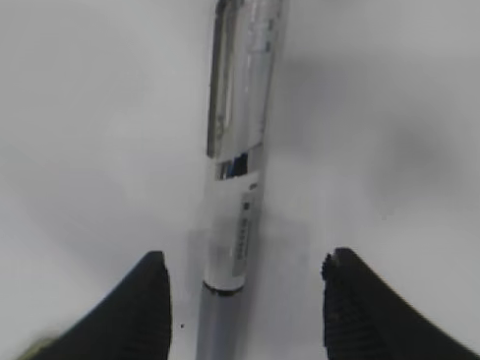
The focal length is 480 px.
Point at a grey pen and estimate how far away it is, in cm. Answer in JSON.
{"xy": [249, 19], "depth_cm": 11.8}
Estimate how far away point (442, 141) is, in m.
0.127
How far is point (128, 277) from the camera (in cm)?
10.0
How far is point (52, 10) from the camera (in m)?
0.124
